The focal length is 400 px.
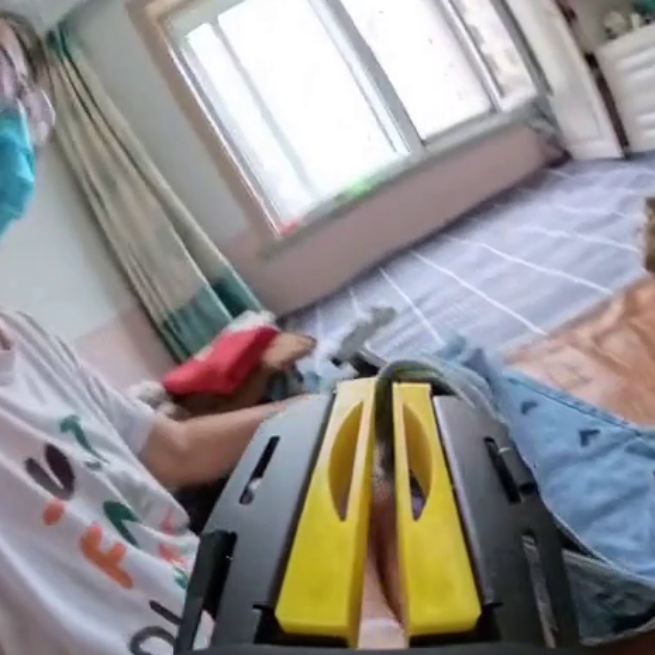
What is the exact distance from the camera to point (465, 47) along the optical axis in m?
2.17

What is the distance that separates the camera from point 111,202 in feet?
6.95

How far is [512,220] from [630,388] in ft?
4.50

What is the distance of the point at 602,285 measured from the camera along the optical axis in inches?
31.94

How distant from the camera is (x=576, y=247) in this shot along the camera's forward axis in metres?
1.08

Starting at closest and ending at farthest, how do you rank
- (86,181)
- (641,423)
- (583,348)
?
(641,423) < (583,348) < (86,181)

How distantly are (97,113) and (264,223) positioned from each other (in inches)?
48.50

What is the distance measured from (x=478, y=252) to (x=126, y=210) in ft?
6.17

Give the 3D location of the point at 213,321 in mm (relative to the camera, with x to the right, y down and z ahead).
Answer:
(-614, -40, 2132)

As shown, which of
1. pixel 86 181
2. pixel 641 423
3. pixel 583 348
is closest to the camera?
pixel 641 423

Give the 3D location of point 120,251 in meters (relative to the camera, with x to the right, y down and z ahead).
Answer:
(-1.180, -0.453, 2.146)

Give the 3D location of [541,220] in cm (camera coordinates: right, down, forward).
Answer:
(86.4, -47.4, 148.1)

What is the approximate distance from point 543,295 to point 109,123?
241.5 cm

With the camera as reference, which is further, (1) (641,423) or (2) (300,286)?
(2) (300,286)

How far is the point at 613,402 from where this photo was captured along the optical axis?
20.00 inches

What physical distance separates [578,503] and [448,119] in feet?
8.36

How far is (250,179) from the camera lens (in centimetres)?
228.9

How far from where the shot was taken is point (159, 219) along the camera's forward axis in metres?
2.12

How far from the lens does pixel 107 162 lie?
2.08 m

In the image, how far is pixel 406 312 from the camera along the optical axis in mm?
1406

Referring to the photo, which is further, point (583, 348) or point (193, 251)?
point (193, 251)

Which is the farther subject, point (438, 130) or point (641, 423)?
point (438, 130)

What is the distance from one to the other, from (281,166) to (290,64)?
68.0 centimetres
